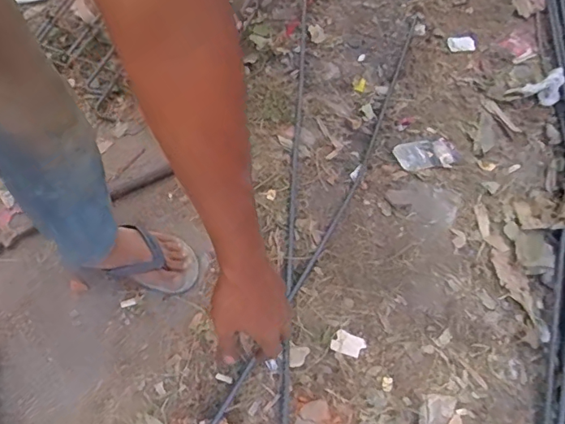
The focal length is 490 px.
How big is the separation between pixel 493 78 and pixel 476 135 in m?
0.209

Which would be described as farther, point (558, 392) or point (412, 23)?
point (412, 23)

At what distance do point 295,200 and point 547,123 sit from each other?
0.642 m

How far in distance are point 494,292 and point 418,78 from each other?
55.4 centimetres

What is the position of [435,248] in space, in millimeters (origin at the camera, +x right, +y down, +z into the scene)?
(298, 70, 981)

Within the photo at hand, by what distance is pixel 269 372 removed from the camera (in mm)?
798

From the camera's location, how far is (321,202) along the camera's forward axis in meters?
1.002

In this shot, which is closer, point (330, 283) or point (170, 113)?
point (170, 113)

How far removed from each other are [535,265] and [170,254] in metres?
0.683

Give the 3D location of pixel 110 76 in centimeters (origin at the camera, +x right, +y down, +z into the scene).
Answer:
(-40.1, -31.5, 109.9)

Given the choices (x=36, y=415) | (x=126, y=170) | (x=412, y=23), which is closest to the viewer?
(x=36, y=415)

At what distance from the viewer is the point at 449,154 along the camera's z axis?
3.592 ft

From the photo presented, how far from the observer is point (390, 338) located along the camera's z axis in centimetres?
87.4

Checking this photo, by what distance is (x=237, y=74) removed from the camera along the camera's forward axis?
0.342m

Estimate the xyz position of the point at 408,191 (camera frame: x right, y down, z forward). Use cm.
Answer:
(26.1, -4.4, 103.6)

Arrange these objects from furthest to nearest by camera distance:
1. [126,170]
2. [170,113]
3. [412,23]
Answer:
[412,23]
[126,170]
[170,113]

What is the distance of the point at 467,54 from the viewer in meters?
1.276

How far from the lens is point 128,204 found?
943mm

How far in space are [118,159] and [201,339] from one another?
43.7 centimetres

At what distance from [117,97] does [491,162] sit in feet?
2.790

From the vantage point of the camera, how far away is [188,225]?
938mm

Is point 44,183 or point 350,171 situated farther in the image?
point 350,171

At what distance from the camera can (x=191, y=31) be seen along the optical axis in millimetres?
321
